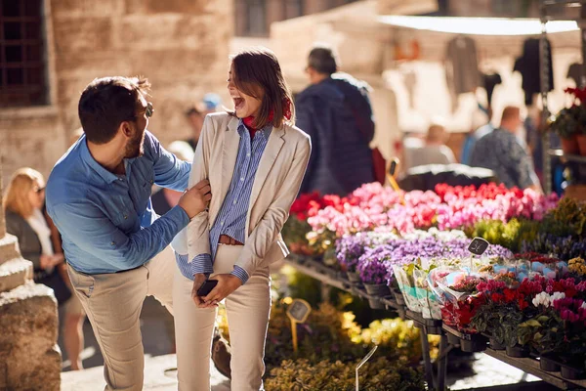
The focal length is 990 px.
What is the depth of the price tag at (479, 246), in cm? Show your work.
Opposite edges: (483, 238), (472, 254)
True size: about 8.2 cm
Size in pixels = sqrt((483 - 472)^2 + (254 - 238)^2) = 19 px
Distance = focal length * true size / size in pixels = 990 * 8.2 / 19 = 427.3 cm
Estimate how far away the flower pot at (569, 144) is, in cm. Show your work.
Opposite edges: (570, 136), (573, 154)
True size: about 13.4 cm
Size in pixels = sqrt((573 - 570)^2 + (154 - 136)^2) = 18 px
Distance = focal length * true size / size in pixels = 990 * 13.4 / 18 = 737.0 cm
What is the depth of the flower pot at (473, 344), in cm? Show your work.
Opposite edges: (460, 343), (486, 343)
True size: about 10.9 cm
Size in pixels = 486 - 460 = 26 px
Distance = focal length * true size / size in pixels = 990 * 10.9 / 26 = 415.0 cm
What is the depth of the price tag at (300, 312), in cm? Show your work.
Opposite edges: (305, 300), (292, 320)
True size: about 12.7 cm
Size in pixels = sqrt((305 - 292)^2 + (320 - 300)^2) = 24 px
Distance = focal length * true size / size in pixels = 990 * 12.7 / 24 = 523.9 cm
